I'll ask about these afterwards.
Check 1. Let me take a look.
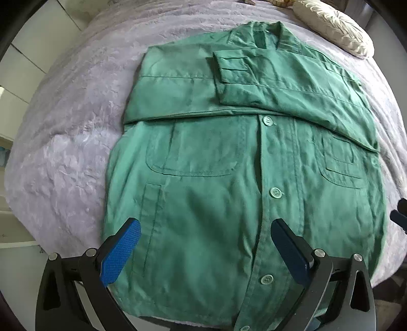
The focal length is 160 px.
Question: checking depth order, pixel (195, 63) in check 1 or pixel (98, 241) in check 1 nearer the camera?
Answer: Pixel (98, 241) in check 1.

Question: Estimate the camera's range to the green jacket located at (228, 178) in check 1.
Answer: 18.5 cm.

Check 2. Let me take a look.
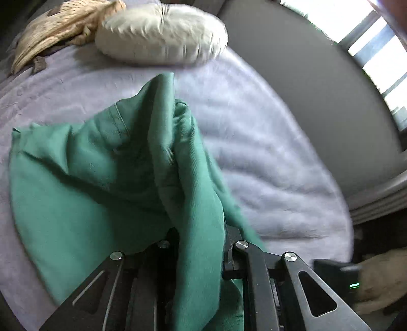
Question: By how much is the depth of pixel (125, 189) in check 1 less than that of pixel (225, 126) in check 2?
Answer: 9.1 cm.

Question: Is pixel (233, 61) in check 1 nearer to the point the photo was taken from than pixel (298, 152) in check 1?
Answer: No.

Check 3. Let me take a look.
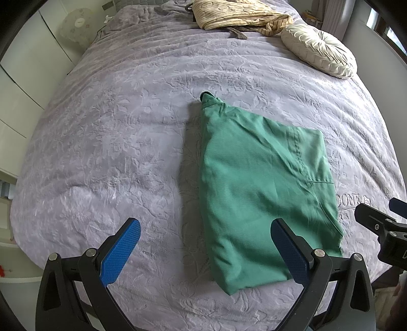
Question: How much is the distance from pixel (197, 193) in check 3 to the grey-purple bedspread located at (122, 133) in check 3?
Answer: 24.5 cm.

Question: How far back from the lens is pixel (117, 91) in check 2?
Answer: 24.0 cm.

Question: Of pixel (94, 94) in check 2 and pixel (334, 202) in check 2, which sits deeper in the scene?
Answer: Pixel (334, 202) in check 2.

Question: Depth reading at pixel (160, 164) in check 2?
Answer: 11.2 cm.

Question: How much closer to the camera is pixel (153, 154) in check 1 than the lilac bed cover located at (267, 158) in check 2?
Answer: 8.2 cm.

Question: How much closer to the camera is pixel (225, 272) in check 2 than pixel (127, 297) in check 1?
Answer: 9.4 cm.

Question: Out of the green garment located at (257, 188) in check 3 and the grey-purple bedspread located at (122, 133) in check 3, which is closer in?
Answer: The green garment.

